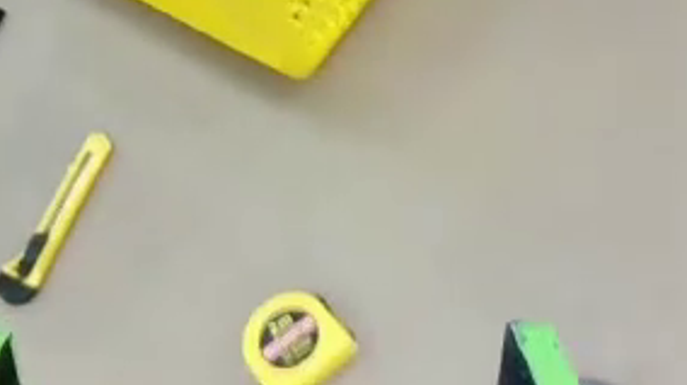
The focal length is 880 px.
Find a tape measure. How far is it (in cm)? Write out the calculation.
Pixel: (301, 342)
Edge pixels: (253, 373), (332, 314)
Size in the image = sqrt((332 - 253)^2 + (373 - 314)^2) = 99 px
Real size ≈ 6.0 cm
Distance = focal length * real size / size in the image = 880 * 6.0 / 99 = 53.3 cm
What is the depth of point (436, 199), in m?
0.545
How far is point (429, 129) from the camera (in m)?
0.572
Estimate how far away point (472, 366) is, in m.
0.480
